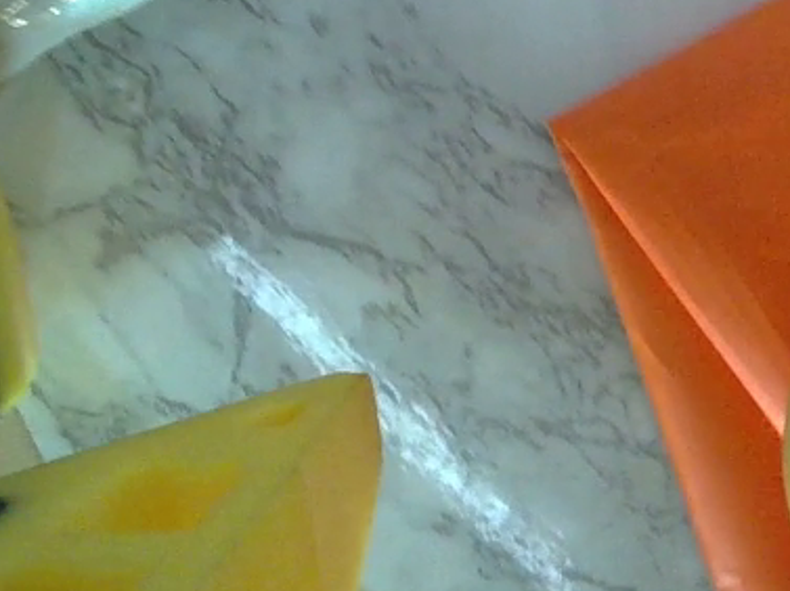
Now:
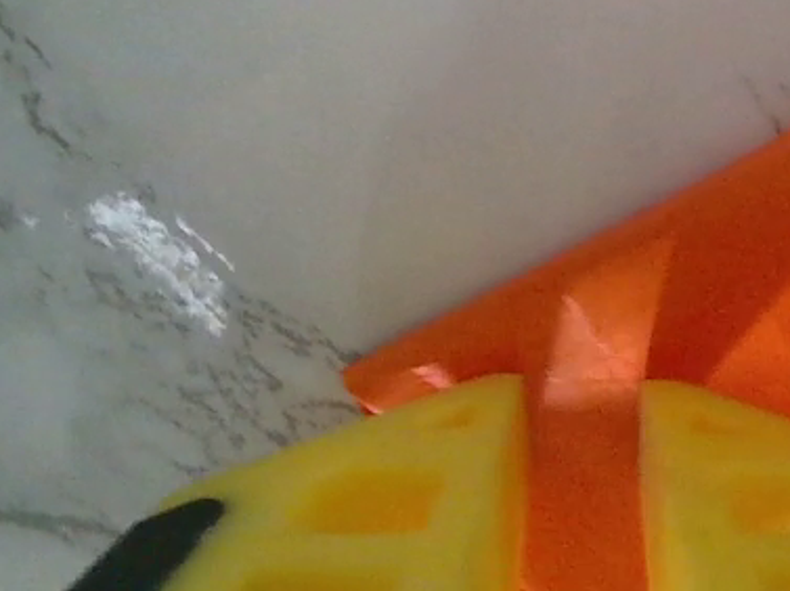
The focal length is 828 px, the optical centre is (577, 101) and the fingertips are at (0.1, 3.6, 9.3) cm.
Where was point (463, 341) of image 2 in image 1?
[613, 115]
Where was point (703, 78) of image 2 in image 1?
out of view
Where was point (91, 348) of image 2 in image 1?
[369, 119]
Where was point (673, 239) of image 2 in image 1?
[757, 48]
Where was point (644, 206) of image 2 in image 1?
[736, 22]
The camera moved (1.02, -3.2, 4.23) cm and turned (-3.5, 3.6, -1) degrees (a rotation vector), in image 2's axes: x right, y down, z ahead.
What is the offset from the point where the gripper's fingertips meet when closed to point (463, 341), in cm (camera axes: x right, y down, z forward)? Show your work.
In image 1: (613, 115)
Lens distortion: small
Without the rotation = (613, 115) rotated by (3.5, -3.6, 1) degrees = (561, 65)
Disparity in y = 65 - 341 = -276 px
Pixels from centre = 65 - 101 = -36 px
Depth = (focal length × move down - pixels from centre × move ahead) / disparity = (828 × (-3.2) - (-36) × 4.23) / (-276) = (-2649.6 - (-152.28)) / (-276) = -2497.32 / (-276) = 9.0 cm
Right of the camera = (x - centre x) × depth / focal length = (463 - 577) × 9.0 / 828 = -1.2 cm
Down from the camera = (y - centre y) × depth / focal length = (341 - 101) × 9.0 / 828 = 2.6 cm
Offset = (right, down, depth) - fingertips = (-1.2, 2.6, 9.0) - (0.1, 3.6, 9.3) = (-1.3, -1.0, -0.3) cm
Between the fingers? yes
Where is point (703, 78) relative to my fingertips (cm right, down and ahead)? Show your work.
In image 1: out of view, so can't triangulate
Depth ≈ 8.9 cm
Right of the camera = (x - centre x) × depth / focal length = (703 - 577) × 8.9 / 828 = 1.4 cm
Down from the camera = (y - centre y) × depth / focal length = (78 - 101) × 8.9 / 828 = -0.2 cm
Offset = (right, down, depth) - fingertips = (1.4, -0.2, 8.9) - (0.1, 3.6, 9.3) = (1.3, -3.8, -0.4) cm
Between the fingers? no
